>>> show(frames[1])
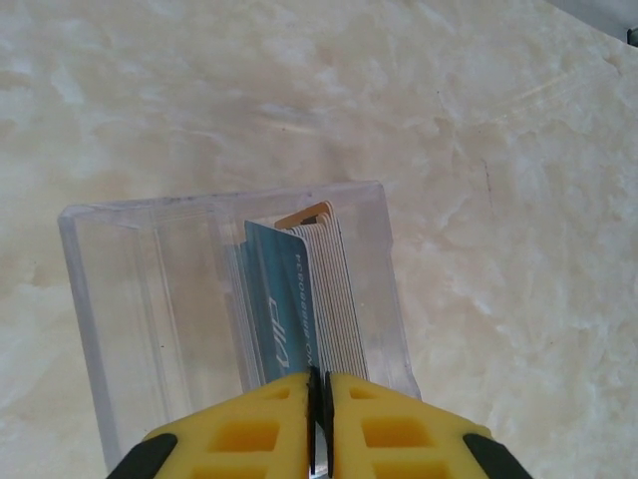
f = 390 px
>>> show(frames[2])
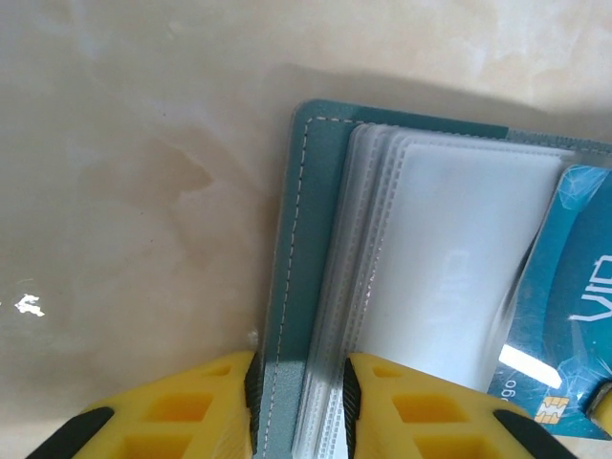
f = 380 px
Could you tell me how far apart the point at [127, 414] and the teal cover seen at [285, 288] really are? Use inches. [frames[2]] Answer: 1.6
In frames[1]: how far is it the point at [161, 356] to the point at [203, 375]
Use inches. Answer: 0.7
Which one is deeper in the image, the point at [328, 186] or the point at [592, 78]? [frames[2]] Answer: point at [592, 78]
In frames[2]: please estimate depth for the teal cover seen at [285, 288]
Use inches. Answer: 3.4
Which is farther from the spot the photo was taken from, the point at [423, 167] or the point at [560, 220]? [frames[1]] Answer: point at [560, 220]
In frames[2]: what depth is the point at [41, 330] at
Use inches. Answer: 3.0
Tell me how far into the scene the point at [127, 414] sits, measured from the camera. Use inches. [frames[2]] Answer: 2.4
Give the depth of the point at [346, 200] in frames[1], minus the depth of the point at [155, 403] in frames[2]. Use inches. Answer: 4.8
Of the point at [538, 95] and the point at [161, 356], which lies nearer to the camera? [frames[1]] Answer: point at [161, 356]
